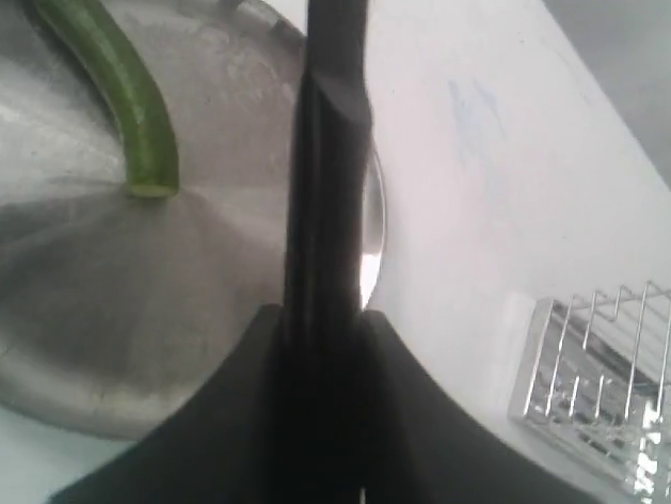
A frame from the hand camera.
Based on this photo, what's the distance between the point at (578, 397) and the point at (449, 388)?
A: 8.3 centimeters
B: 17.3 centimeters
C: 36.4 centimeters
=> C
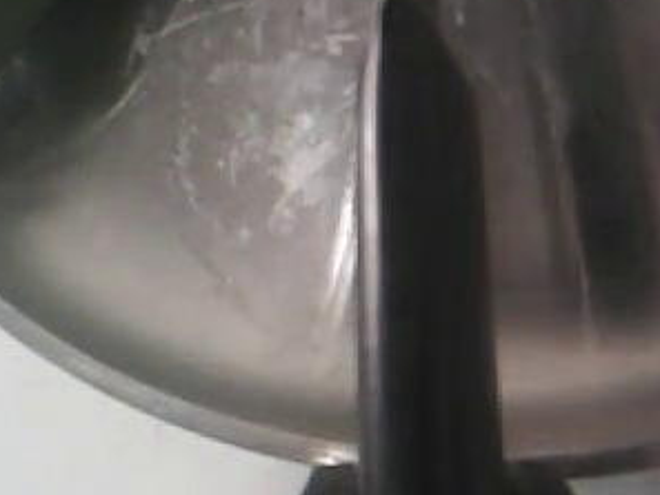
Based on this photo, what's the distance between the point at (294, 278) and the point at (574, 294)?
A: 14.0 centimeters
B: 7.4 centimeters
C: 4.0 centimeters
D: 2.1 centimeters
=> C
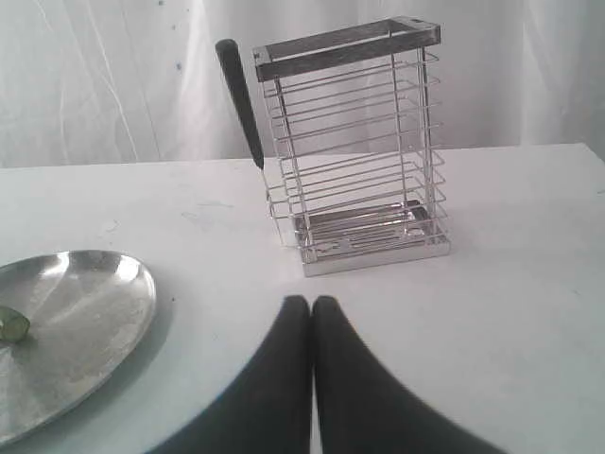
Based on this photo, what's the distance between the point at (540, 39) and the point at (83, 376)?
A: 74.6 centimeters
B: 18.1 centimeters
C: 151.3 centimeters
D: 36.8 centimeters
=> A
